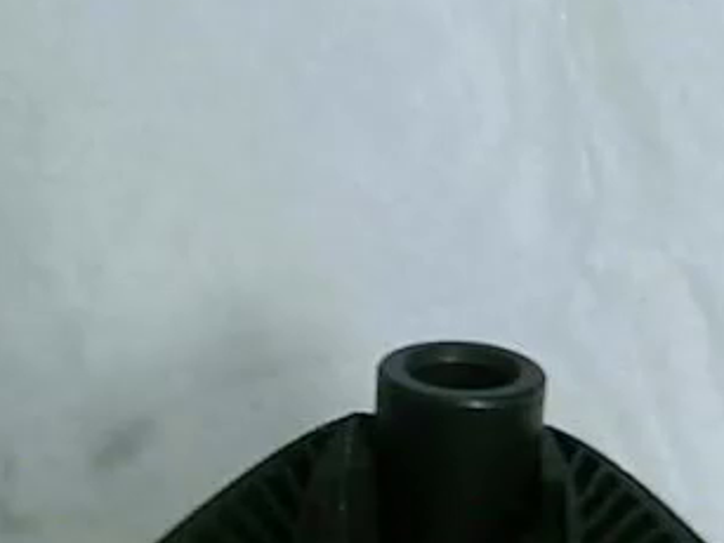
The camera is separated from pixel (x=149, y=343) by 0.19 m.
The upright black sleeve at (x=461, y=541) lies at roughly 0.13 m from the camera.
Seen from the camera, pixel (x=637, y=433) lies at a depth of 0.17 m.
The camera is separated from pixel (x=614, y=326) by 0.18 m.
